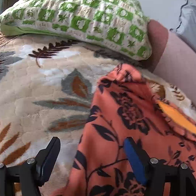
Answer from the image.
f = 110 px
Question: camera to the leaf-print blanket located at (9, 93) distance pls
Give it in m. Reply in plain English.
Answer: 0.138 m from the camera.

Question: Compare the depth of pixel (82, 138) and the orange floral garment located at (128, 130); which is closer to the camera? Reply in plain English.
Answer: Pixel (82, 138) is in front.

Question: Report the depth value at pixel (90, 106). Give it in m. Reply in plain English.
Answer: I'd say 0.177 m.

